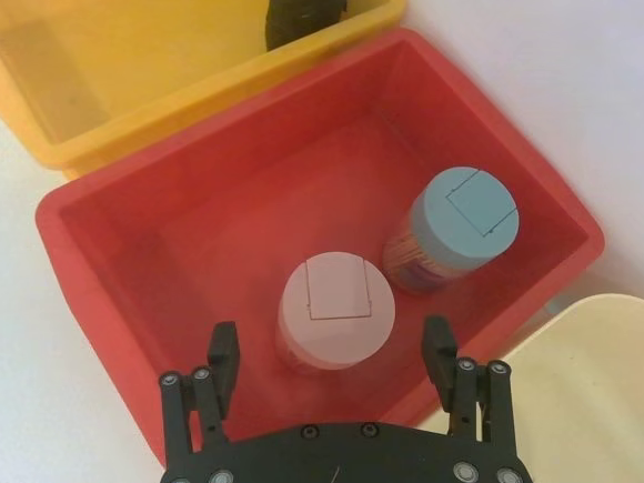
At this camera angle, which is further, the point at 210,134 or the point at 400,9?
the point at 400,9

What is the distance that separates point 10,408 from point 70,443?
0.128 feet

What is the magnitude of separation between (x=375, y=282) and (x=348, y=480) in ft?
0.331

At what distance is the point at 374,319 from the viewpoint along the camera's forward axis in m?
0.187

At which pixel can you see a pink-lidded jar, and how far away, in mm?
(335, 305), 187 mm

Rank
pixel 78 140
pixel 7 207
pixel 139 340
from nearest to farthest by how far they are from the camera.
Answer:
pixel 139 340, pixel 78 140, pixel 7 207

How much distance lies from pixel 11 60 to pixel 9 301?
0.557ft

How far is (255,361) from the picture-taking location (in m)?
0.254

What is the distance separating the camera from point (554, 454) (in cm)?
25.9

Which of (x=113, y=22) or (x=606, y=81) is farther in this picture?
(x=113, y=22)

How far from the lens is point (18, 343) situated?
0.240 metres

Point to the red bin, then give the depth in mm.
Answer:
[123,207], 229 mm

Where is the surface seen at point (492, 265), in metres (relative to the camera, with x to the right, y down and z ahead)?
(0.113, 0.016, 0.290)

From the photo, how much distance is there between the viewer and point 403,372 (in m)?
0.255

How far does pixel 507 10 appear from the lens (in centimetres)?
23.8

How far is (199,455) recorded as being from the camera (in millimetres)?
109

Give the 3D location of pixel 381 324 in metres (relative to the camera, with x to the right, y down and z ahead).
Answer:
(0.025, 0.036, 0.187)

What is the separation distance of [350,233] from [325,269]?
0.100m

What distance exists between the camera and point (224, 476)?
103 millimetres
